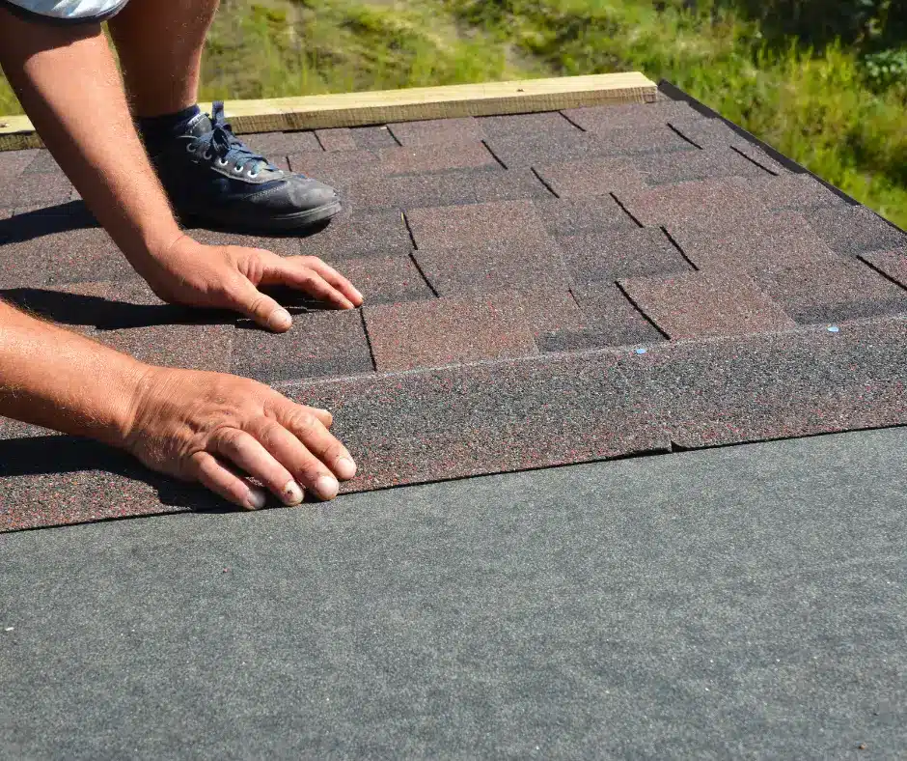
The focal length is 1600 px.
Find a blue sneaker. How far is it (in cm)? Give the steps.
Location: (236, 181)
Opposite edges: (155, 152), (329, 217)
Size in pixels = sqrt((329 - 155)^2 + (217 - 152)^2) = 186 px
Real size ≈ 23.0 cm
Distance from the camera = focal length * real size / size in pixels = 1600 * 23.0 / 186 = 197.8 cm
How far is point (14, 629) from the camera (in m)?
1.27
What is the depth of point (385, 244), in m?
1.92
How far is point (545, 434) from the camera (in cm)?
144.6
